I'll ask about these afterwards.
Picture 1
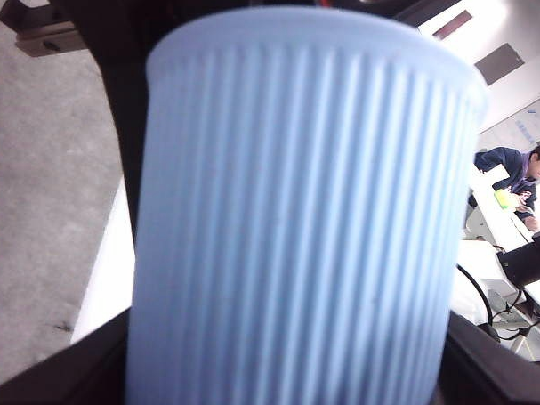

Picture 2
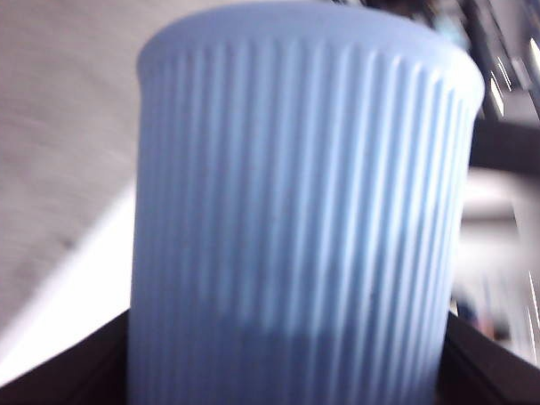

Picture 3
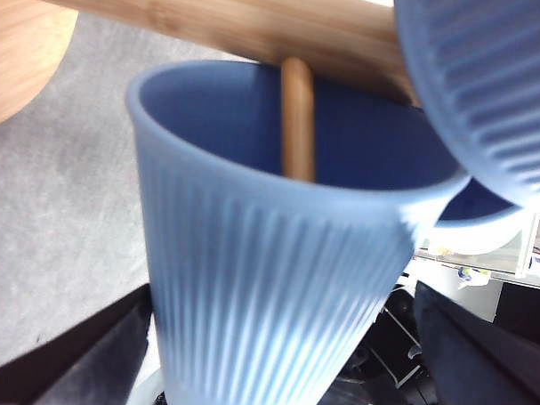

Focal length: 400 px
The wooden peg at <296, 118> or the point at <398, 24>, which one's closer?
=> The point at <398, 24>
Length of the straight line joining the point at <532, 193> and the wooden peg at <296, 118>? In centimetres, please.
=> 6.1 centimetres
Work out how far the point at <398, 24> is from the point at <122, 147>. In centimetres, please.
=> 27.9 centimetres
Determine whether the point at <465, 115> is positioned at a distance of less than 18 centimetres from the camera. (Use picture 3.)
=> Yes
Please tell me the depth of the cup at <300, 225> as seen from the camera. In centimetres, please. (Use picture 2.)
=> 6.2 centimetres
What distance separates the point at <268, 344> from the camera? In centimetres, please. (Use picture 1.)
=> 6.3 centimetres
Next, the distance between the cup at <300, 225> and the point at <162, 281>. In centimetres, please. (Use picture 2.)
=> 2.6 centimetres
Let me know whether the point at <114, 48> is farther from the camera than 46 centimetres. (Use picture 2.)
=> No
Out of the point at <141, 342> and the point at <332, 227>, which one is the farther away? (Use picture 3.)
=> The point at <141, 342>
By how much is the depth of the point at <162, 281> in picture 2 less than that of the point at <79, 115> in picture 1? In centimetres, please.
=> 27.5 centimetres
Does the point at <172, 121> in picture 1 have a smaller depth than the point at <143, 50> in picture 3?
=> Yes
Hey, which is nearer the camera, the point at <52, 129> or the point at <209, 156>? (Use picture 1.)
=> The point at <209, 156>
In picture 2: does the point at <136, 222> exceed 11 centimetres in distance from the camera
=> No
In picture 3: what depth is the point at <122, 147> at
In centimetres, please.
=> 31.7 centimetres
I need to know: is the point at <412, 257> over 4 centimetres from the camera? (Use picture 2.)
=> Yes
